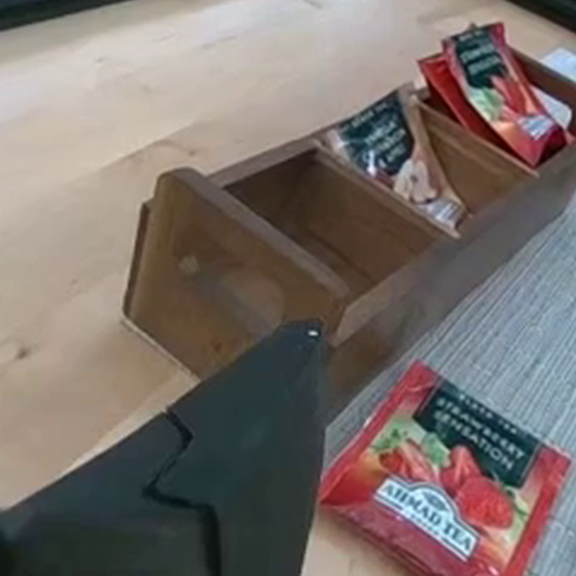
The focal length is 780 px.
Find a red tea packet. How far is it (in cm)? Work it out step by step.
Location: (444, 480)
Edges: (363, 434), (535, 545)
Size in the image = sqrt((535 - 363)**2 + (545 - 434)**2) = 205 px
Physical size ~ 6.4 cm
Distance = focal length * physical size / size in the image = 780 * 6.4 / 205 = 24.4 cm
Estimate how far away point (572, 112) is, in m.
0.411
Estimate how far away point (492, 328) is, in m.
0.331
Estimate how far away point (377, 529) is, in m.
0.229
